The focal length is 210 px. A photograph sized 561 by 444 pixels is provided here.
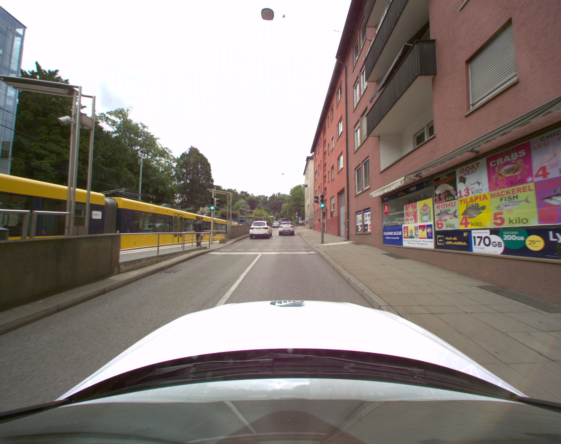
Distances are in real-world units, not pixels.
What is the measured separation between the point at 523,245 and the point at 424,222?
2.83 metres

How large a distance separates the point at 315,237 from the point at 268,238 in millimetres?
4276

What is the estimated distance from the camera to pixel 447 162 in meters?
5.67

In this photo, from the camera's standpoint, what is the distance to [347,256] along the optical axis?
7.95 metres

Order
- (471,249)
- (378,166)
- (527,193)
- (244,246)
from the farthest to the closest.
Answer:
1. (244,246)
2. (378,166)
3. (471,249)
4. (527,193)

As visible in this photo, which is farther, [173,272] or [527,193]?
[173,272]

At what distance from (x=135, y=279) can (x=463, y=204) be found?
8.55 metres

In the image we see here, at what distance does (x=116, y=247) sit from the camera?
5.50 meters

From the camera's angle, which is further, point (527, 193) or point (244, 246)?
point (244, 246)

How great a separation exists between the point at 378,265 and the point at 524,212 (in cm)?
328

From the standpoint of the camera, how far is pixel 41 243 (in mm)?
3820

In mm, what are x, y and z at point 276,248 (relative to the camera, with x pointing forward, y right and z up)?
(12014, -425, -1562)

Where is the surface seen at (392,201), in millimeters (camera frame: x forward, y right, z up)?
(9624, 4936, 878)

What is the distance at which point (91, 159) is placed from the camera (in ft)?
16.8

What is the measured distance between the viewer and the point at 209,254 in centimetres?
1009

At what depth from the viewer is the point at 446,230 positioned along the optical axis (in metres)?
5.73

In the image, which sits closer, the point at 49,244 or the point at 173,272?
the point at 49,244

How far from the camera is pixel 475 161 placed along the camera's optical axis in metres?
4.87

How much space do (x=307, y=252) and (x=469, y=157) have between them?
269 inches

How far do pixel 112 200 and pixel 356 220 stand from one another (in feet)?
42.5

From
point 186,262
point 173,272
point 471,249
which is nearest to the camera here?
point 471,249

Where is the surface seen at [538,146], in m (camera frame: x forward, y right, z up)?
(3.65, 4.42, 1.28)

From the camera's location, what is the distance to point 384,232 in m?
9.29
